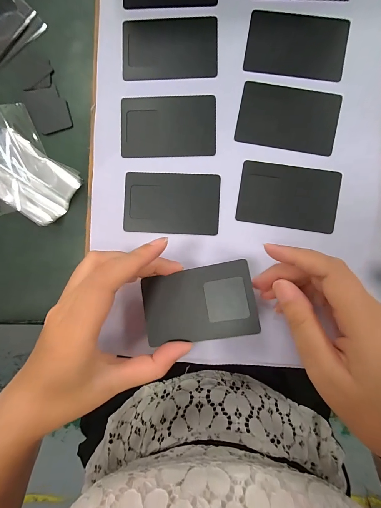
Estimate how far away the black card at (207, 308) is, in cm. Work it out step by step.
Edges: (143, 314), (255, 297)
Real size: about 8.4 cm
Size in pixels = sqrt((255 - 143)^2 + (314 - 297)^2) = 113 px
Focal length: about 260 px
Distance = focal length * real size / size in pixels = 260 * 8.4 / 113 = 19.3 cm
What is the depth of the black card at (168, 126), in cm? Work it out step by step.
Edges: (121, 128), (215, 125)
Real size: about 8.5 cm
Size in pixels = sqrt((215 - 121)^2 + (128 - 125)^2) = 94 px
Distance = focal length * real size / size in pixels = 260 * 8.5 / 94 = 23.5 cm
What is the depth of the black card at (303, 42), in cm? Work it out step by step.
Edges: (247, 39), (345, 51)
Real size: about 8.7 cm
Size in pixels = sqrt((345 - 247)^2 + (51 - 39)^2) = 99 px
Distance = focal length * real size / size in pixels = 260 * 8.7 / 99 = 22.8 cm
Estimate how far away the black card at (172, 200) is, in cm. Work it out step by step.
Edges: (124, 202), (219, 205)
Real size: about 8.5 cm
Size in pixels = sqrt((219 - 124)^2 + (205 - 202)^2) = 95 px
Distance = focal length * real size / size in pixels = 260 * 8.5 / 95 = 23.3 cm
